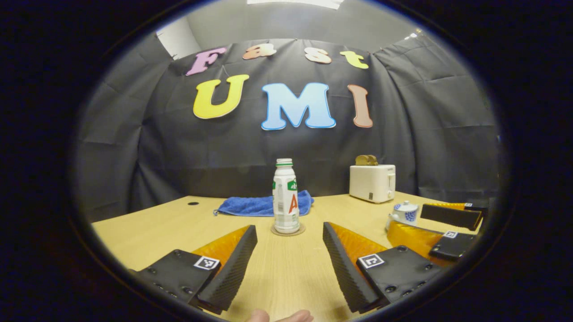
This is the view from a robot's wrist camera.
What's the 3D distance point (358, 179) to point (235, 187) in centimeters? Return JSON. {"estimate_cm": 61.6}
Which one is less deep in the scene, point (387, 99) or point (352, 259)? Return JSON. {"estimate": "point (352, 259)"}
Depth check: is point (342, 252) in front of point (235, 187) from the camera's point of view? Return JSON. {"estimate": true}
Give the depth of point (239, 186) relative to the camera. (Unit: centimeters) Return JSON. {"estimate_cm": 70.5}
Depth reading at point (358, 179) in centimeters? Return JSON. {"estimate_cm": 62.9}
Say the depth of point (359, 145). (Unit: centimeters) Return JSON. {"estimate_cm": 74.0}
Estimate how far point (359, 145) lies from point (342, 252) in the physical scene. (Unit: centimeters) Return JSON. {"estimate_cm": 77.1}
